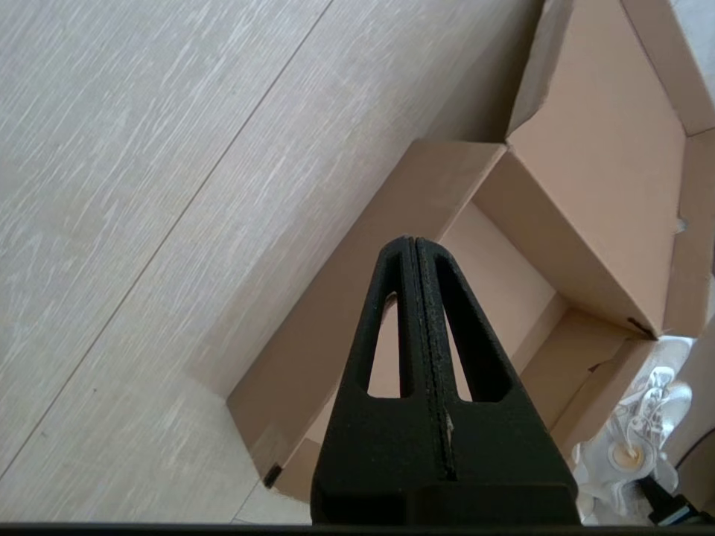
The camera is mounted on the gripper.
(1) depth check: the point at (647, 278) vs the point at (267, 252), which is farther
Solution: the point at (647, 278)
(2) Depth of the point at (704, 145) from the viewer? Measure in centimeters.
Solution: 55.6 centimeters
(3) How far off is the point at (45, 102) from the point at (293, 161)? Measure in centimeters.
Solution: 16.7 centimeters
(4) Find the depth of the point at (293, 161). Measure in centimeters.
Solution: 39.1 centimeters
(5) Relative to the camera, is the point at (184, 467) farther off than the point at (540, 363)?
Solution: no
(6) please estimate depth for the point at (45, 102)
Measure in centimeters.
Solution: 30.9 centimeters
